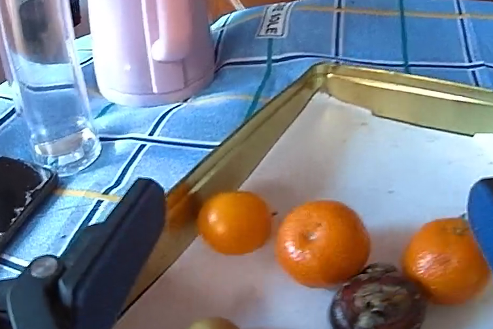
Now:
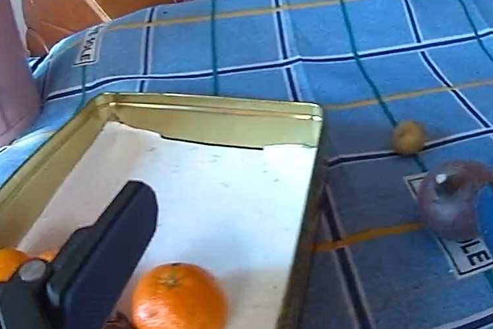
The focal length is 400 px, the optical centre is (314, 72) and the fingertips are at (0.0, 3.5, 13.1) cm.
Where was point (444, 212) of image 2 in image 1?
out of view
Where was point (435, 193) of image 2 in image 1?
out of view
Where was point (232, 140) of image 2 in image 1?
[443, 124]
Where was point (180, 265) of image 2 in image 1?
[458, 219]
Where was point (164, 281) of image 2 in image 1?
[452, 231]
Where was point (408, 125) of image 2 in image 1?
out of view
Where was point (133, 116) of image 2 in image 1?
[345, 91]
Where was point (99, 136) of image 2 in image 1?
[308, 105]
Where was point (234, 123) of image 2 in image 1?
[446, 110]
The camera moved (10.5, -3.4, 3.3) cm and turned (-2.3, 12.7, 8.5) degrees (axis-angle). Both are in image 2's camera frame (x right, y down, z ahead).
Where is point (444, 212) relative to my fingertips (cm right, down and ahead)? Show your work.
Same point in image 1: out of view, so can't triangulate
Depth ≈ 20.4 cm
Right of the camera ≈ 7.2 cm
Down from the camera ≈ 7.8 cm
From the fingertips = (right, down, depth) − fingertips = (7.2, 7.8, 20.4) − (0.0, 3.5, 13.1) = (7.2, 4.3, 7.3) cm
Between the fingers? no
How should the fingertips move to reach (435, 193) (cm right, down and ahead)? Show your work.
Same point in image 1: out of view, so can't triangulate
Depth ≈ 20.8 cm
Right of the camera ≈ 6.7 cm
Down from the camera ≈ 6.7 cm
From the fingertips = (right, down, depth) − fingertips = (6.7, 6.7, 20.8) − (0.0, 3.5, 13.1) = (6.7, 3.2, 7.7) cm
Between the fingers? no
